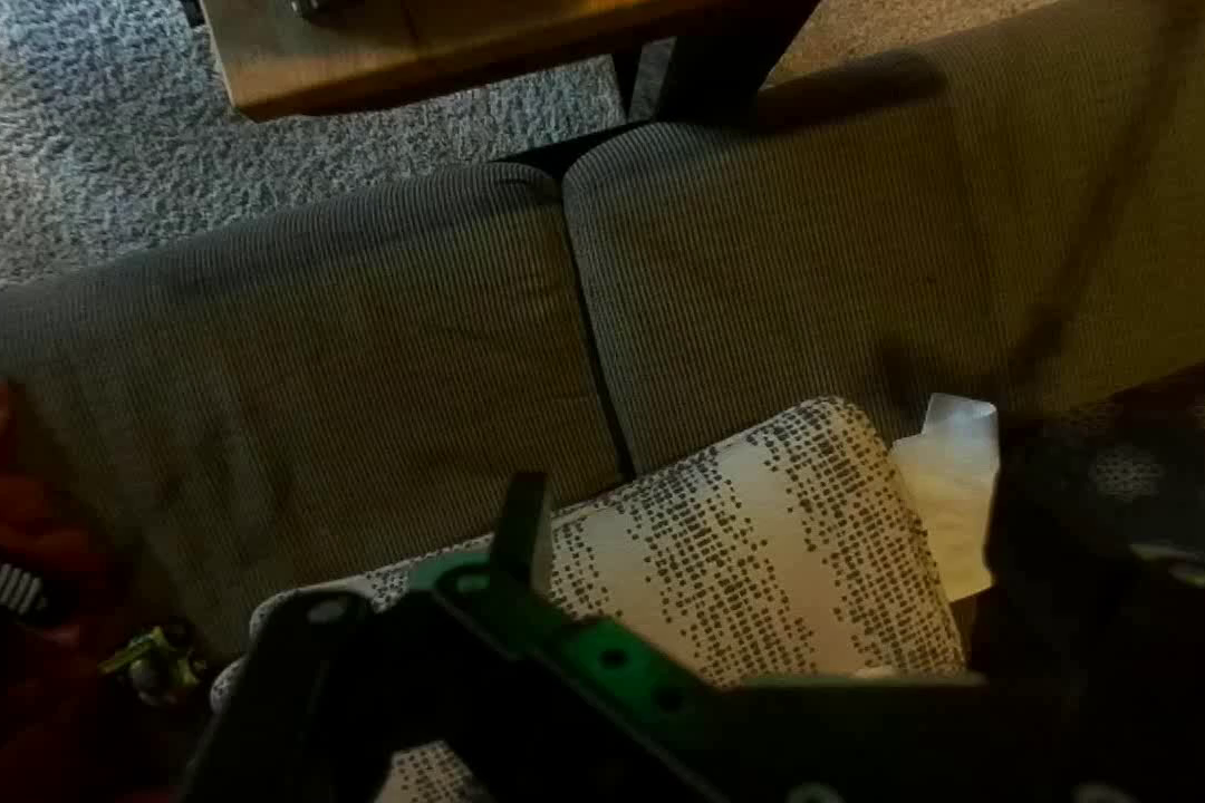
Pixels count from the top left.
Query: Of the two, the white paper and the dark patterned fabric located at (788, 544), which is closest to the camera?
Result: dark patterned fabric
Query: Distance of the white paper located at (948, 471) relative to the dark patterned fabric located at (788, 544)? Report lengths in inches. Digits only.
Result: 9.1
